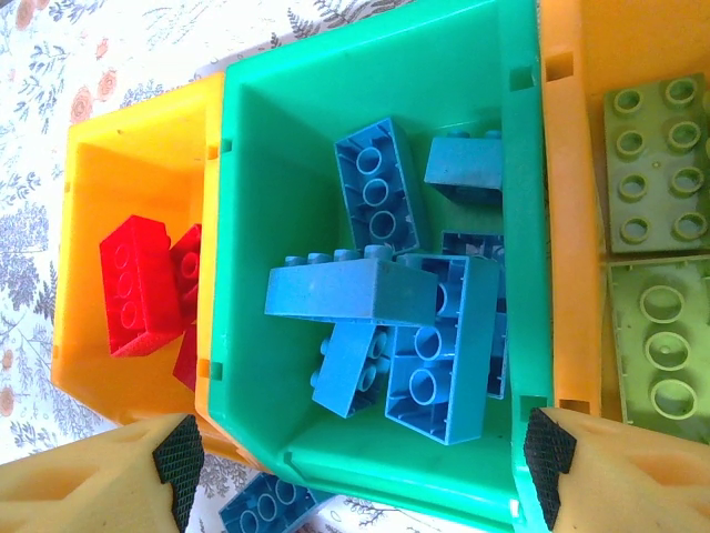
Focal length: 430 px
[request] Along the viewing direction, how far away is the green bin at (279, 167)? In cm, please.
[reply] Roughly 19.1 centimetres
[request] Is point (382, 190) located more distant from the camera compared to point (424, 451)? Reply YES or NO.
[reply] YES
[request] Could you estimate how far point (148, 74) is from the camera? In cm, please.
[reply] Roughly 34.0 centimetres
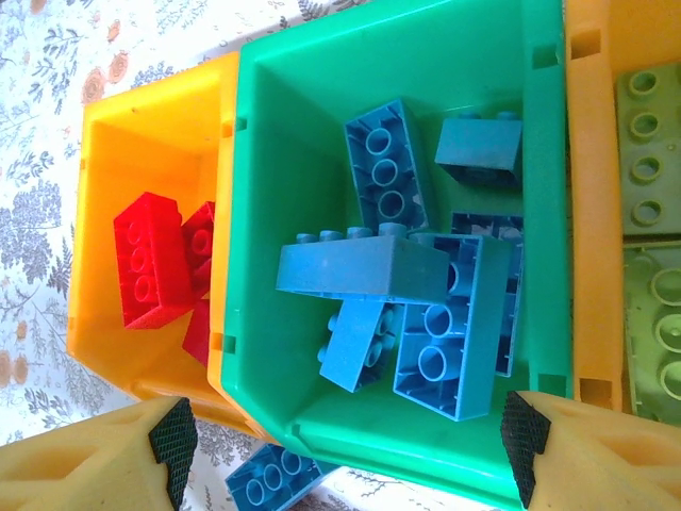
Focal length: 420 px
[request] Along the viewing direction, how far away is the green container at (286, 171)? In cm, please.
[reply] Roughly 18.4 centimetres
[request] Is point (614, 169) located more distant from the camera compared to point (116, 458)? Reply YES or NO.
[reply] YES
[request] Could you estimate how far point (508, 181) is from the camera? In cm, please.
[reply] Roughly 17.3 centimetres
